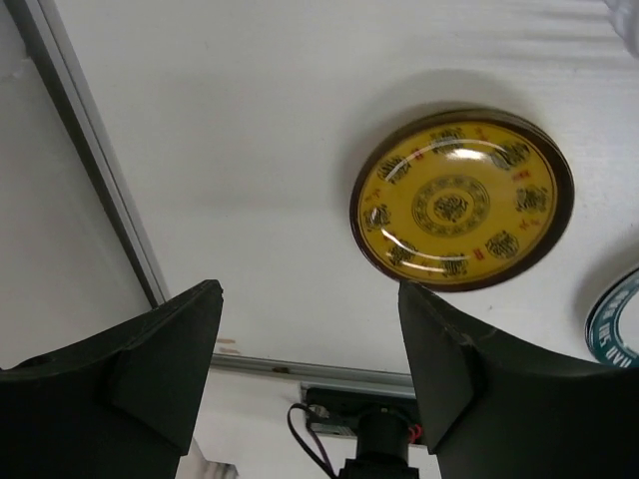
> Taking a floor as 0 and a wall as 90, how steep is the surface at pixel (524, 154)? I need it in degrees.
around 17 degrees
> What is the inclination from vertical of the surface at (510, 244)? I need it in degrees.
around 76 degrees
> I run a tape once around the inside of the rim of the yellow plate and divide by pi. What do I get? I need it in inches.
around 5in
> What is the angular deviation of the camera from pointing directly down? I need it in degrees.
around 38 degrees
